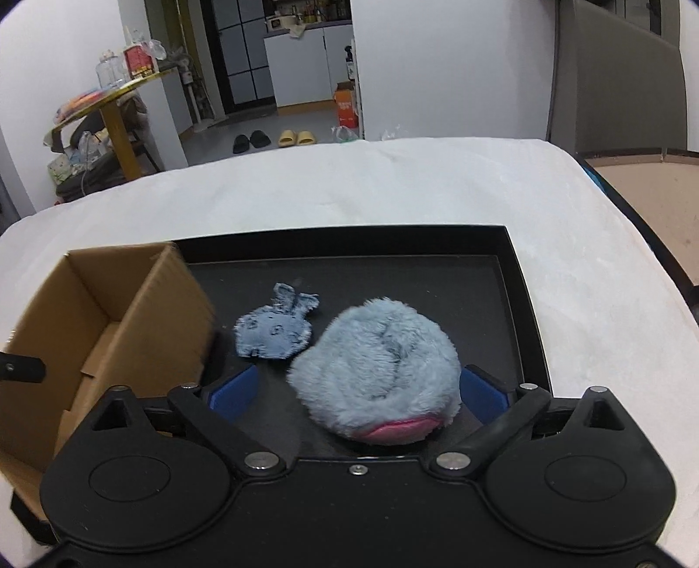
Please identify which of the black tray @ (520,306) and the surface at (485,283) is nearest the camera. The black tray @ (520,306), I think.
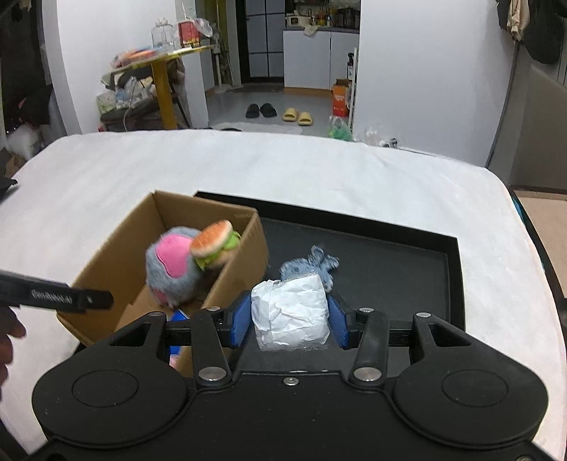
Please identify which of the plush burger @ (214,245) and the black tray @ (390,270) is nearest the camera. The plush burger, I think.
